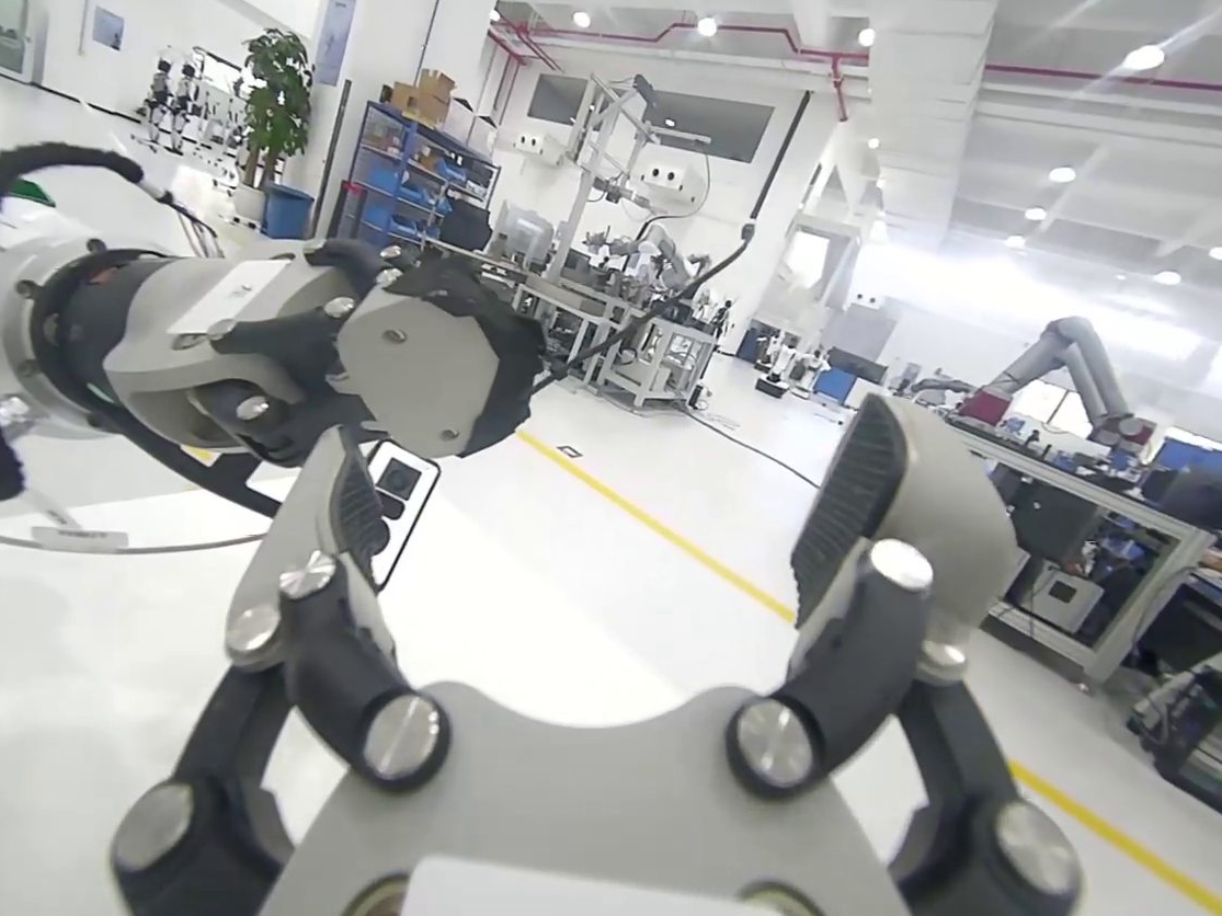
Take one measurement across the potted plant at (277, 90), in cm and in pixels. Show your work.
Actual size ≈ 135.2 cm
Opposite edges: (271, 179), (282, 29)
Size in pixels = √((282 - 271)² + (179 - 29)²) = 150 px
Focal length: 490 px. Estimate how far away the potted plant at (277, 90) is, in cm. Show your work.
Depth = focal length × actual size / size in pixels = 490 × 135.2 / 150 = 441.7 cm
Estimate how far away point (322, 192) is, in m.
4.70
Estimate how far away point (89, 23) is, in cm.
474.9
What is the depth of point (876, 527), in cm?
7.3
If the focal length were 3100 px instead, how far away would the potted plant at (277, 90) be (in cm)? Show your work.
Depth = focal length × actual size / size in pixels = 3100 × 135.2 / 150 = 2794.1 cm
